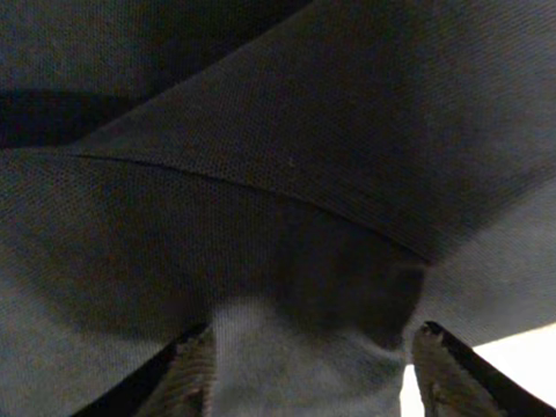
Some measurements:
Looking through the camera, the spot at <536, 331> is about 11.1 cm away.
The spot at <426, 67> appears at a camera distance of 8.2 cm.
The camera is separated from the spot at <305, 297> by 9.8 cm.
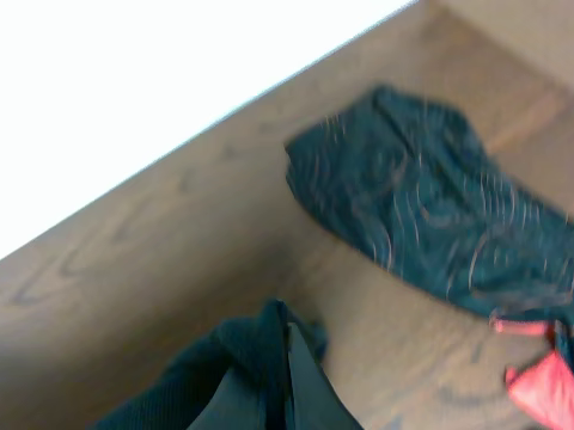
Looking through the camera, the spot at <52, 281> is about 62.6 cm away.
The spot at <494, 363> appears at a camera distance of 43.9 cm.
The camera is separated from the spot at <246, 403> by 5.9 cm.
